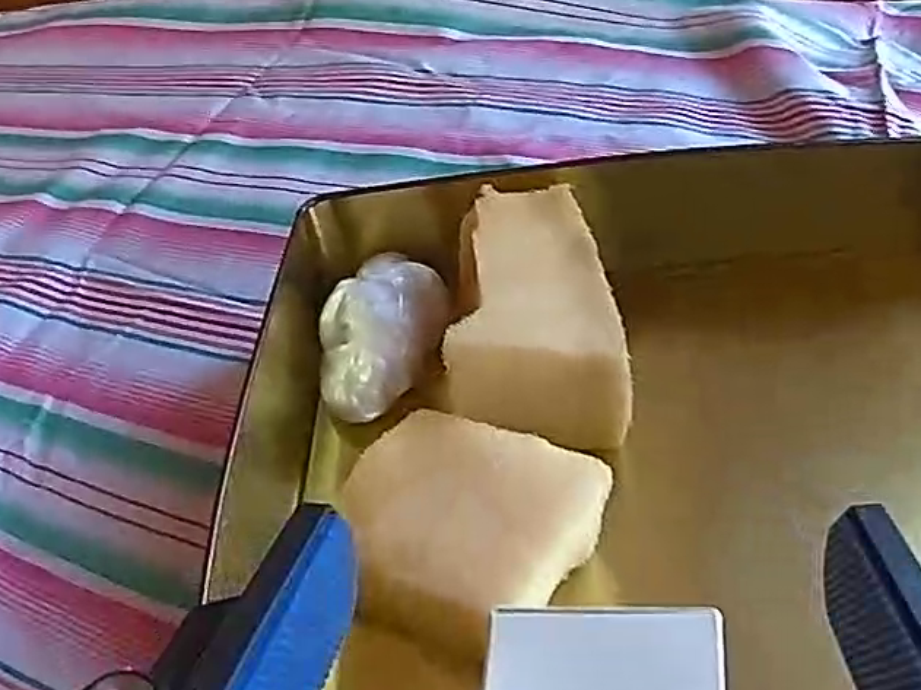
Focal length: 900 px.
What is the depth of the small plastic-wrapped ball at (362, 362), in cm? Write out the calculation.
Physical size ≈ 6.1 cm
Endpoints: (337, 422), (408, 260)
Size in the image = √((408 - 337)² + (422 - 260)²) = 177 px
Distance = focal length · physical size / size in the image = 900 · 6.1 / 177 = 31.0 cm
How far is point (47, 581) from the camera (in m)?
0.254
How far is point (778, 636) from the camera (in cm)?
23.8
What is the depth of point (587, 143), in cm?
41.9
